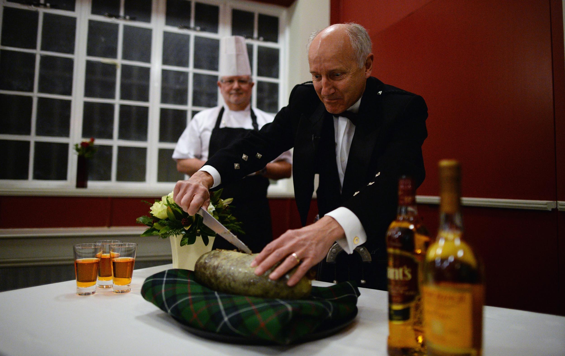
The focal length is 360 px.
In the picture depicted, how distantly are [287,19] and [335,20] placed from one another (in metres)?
0.54

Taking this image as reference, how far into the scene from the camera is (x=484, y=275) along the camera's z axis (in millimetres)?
408

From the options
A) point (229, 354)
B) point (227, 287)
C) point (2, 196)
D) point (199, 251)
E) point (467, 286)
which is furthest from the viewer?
point (2, 196)

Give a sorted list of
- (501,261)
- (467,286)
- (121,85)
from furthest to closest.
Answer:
1. (121,85)
2. (501,261)
3. (467,286)

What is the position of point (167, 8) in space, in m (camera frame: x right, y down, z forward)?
(-1.06, -1.55, 3.35)

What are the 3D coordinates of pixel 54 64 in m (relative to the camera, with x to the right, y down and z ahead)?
(-1.89, -0.94, 3.02)

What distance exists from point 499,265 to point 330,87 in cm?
134

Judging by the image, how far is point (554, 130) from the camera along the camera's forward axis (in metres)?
1.63

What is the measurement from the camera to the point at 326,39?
1183 mm

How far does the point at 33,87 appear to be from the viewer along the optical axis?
117 inches

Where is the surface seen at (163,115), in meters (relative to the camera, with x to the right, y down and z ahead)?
(-1.09, -0.56, 3.31)

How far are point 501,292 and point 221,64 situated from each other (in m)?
2.24

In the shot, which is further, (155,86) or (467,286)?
(155,86)

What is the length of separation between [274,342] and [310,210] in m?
2.51

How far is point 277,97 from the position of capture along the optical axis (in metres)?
3.72

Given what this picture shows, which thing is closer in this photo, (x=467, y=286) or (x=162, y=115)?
(x=467, y=286)

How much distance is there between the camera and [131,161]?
3207mm

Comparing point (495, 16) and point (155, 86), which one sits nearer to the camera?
point (495, 16)

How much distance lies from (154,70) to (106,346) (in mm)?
3069

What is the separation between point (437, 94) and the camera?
87.0 inches

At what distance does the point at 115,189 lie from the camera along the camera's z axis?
9.45 feet

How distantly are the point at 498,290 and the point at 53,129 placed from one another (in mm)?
3338

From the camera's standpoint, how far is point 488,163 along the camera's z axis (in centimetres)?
188
